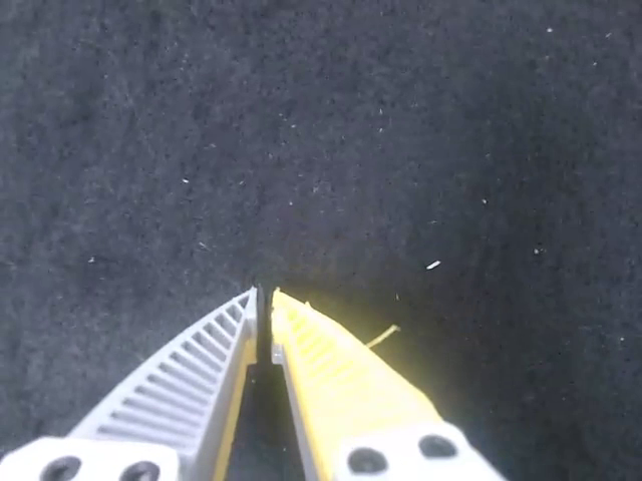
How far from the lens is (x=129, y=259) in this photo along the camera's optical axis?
134mm

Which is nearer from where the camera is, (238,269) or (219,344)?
(219,344)

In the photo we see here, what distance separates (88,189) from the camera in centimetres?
13.4

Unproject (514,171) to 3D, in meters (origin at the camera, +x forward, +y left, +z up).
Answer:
(0.145, -0.065, 0.020)

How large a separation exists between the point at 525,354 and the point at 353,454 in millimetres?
90

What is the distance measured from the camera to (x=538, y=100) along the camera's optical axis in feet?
0.482

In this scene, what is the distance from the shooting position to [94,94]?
0.136 meters

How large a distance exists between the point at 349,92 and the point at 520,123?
55mm

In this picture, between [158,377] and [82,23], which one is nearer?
[158,377]

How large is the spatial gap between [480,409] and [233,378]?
8.1cm

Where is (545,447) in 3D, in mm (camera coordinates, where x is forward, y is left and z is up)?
(139, -71, -65)

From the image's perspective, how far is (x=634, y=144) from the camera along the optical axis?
0.148m

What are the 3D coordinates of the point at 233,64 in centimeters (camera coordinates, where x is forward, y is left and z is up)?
(14.0, 2.3, 5.2)

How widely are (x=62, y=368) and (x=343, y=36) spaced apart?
0.130 m

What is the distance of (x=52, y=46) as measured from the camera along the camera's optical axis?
0.136 meters

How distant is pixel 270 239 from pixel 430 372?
0.205 feet

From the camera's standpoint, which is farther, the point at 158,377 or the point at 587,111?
the point at 587,111

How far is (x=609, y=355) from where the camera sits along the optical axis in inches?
5.59

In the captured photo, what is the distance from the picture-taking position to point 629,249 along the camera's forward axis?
145mm

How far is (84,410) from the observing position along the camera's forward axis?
13.1cm

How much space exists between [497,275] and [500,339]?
2.0cm
